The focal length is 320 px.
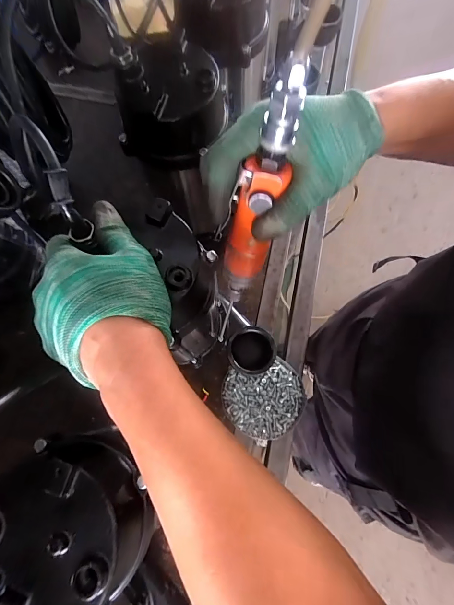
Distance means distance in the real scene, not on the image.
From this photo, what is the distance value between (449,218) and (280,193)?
1.712 meters

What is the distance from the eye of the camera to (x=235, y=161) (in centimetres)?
22.9

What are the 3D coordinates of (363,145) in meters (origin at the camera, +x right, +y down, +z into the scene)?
(0.102, -0.117, 0.236)

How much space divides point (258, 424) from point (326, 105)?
452 millimetres

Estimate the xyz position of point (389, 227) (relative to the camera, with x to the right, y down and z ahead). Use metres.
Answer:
(0.796, -0.365, 1.542)

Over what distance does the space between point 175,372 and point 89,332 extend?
6.4 cm

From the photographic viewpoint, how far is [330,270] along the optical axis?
1.501 metres

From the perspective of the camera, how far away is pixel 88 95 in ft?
2.557

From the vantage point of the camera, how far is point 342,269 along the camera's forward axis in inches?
58.86

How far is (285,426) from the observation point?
1.709ft

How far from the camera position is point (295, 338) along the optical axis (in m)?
0.595

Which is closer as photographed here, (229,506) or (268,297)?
(229,506)

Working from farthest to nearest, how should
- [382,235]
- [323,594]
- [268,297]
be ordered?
[382,235] > [268,297] > [323,594]

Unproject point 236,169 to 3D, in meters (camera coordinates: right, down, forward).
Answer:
(0.007, -0.098, 0.233)

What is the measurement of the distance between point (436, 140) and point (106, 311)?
11.89 inches

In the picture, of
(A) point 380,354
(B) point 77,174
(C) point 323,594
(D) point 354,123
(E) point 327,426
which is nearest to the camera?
(C) point 323,594

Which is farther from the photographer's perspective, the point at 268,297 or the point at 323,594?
the point at 268,297

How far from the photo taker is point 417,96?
9.39 inches

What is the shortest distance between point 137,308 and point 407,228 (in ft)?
5.580

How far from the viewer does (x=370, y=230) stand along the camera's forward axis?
1532 mm

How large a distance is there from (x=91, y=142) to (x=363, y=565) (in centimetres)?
167.2

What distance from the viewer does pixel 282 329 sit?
4.816 feet

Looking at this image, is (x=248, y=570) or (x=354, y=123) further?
(x=354, y=123)
